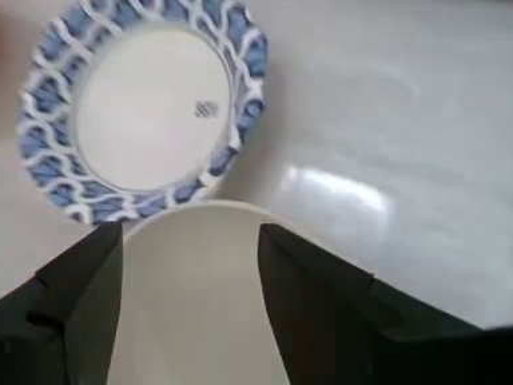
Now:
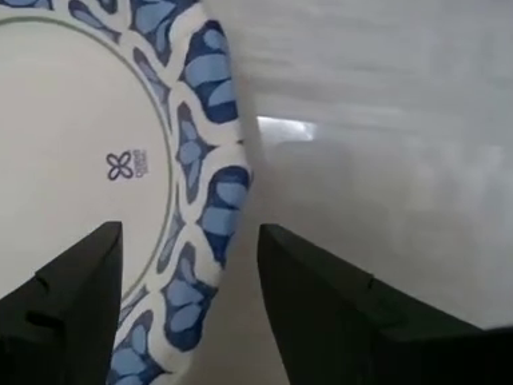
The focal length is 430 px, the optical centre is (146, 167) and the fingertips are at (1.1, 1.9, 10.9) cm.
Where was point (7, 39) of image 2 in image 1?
[160, 36]
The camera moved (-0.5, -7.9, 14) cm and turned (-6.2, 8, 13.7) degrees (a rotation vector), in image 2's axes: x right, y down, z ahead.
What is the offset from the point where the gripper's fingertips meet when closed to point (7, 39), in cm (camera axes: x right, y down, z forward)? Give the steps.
Match in image 1: (160, 36)
Lens distortion: small
Corrected for the turn = (160, 36) rotated by (6.2, -8, -13.7) degrees = (61, -10)
Shift in x = 61 - 7 = 54 px
Pixels from centre = 61 - 146 = -85 px
Depth = (focal length × move right - pixels from centre × move ahead) / shift = (430 × (-0.5) - (-85) × 14) / 54 = (-215 - (-1190)) / 54 = 975 / 54 = 18.1 cm
Right of the camera = (x - centre x) × depth / focal length = (7 - 146) × 18.1 / 430 = -5.9 cm
Down from the camera = (y - centre y) × depth / focal length = (39 - 167) × 18.1 / 430 = -5.4 cm
Offset = (right, down, depth) - fingertips = (-5.9, -5.4, 18.1) - (1.1, 1.9, 10.9) = (-7.0, -7.3, 7.2) cm
Would closing now pinch that exact spot? no
